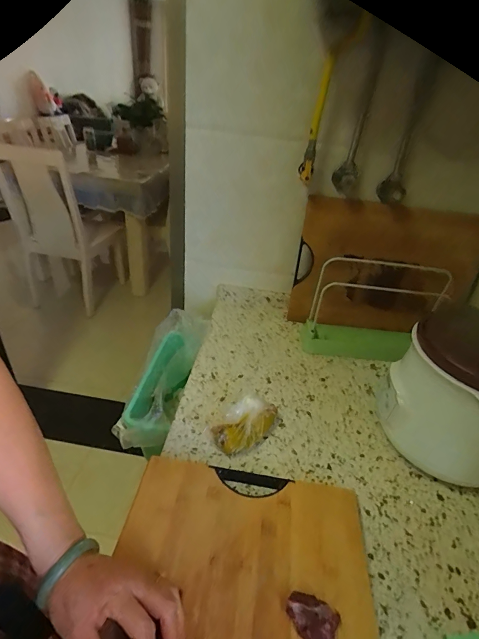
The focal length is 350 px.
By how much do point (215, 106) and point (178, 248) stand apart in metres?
0.332

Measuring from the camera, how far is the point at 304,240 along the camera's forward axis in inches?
30.61

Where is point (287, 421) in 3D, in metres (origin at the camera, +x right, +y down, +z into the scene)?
(0.083, 0.177, 0.601)

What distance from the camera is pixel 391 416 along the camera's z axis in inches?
21.71

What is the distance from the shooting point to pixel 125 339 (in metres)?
2.331

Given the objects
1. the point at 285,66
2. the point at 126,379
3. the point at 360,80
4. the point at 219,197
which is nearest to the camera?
the point at 360,80

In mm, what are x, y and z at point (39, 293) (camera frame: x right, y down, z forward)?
(-1310, -169, 2265)

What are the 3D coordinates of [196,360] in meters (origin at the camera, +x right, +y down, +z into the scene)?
(-0.088, 0.084, 0.711)

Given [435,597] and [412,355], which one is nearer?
[435,597]

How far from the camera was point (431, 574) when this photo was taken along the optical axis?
0.425 m

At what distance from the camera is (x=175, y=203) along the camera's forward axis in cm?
80.4

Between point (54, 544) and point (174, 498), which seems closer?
point (54, 544)

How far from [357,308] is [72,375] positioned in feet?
6.296

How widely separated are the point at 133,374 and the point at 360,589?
79.58 inches

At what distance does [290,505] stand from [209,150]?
767 millimetres

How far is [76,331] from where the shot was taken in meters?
2.283

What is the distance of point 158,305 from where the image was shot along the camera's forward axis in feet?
7.742

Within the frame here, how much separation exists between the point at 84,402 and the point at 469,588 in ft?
4.682

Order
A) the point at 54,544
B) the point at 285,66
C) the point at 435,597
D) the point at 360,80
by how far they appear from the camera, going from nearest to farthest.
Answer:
the point at 54,544 < the point at 435,597 < the point at 360,80 < the point at 285,66

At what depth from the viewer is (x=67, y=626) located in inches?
12.11

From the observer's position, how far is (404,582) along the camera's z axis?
1.366 feet

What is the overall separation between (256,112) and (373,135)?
0.275 m

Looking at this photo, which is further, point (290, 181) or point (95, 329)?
point (95, 329)
